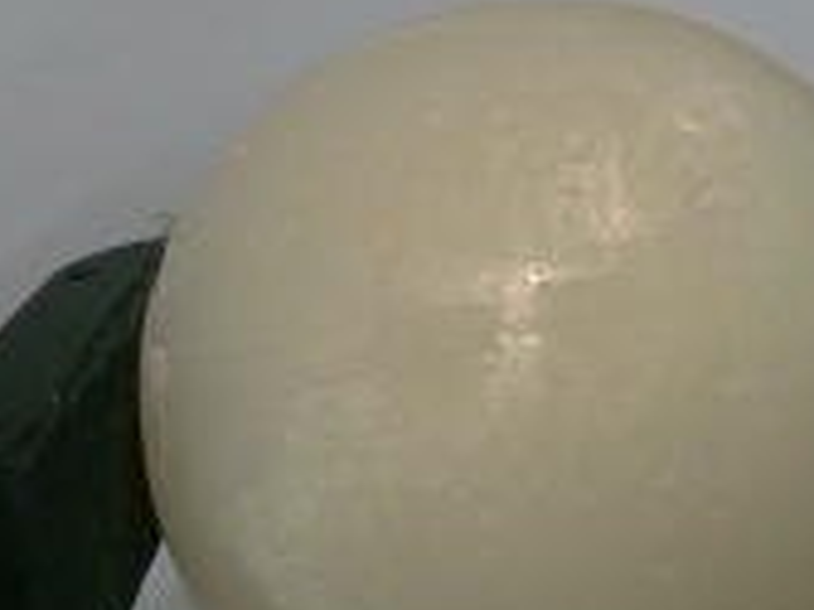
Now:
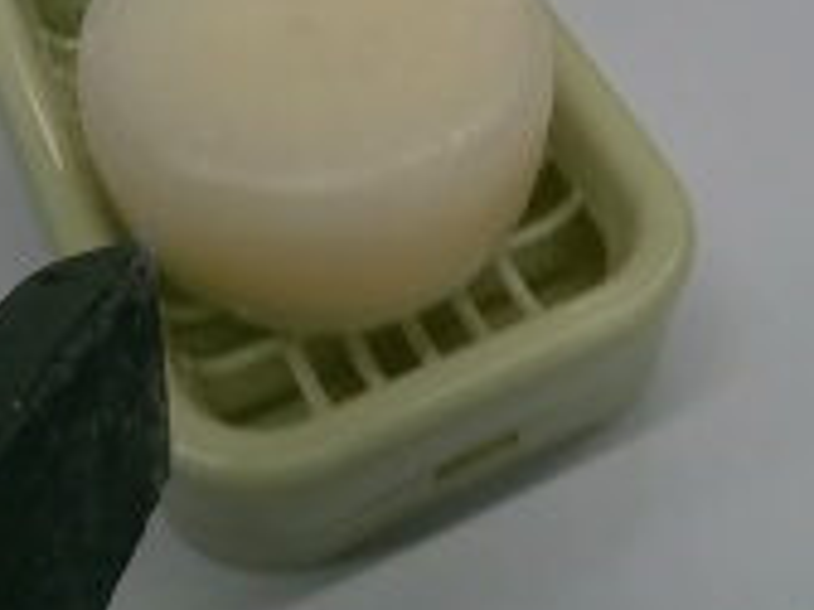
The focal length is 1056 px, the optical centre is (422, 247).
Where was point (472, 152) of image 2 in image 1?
moved
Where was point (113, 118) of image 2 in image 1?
moved
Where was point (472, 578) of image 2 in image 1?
out of view
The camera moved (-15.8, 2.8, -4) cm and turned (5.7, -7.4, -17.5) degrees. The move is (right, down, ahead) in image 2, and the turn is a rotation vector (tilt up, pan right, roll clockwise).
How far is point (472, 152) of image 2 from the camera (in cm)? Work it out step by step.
Match in image 1: it moved, so can't triangulate
Depth ~ 13.7 cm
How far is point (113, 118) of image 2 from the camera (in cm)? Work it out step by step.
Match in image 1: it moved, so can't triangulate
Depth ~ 14.0 cm
